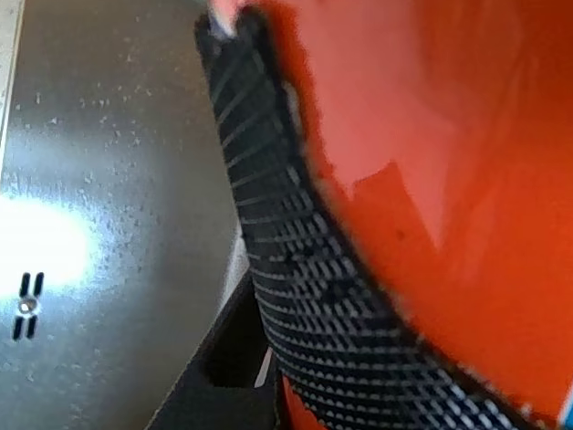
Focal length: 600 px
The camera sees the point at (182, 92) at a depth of 450 millimetres.
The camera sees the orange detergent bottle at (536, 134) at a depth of 45 millimetres.
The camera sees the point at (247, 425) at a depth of 84 millimetres.
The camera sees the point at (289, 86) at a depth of 53 millimetres.
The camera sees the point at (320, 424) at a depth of 75 millimetres.
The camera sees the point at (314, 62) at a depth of 51 millimetres.
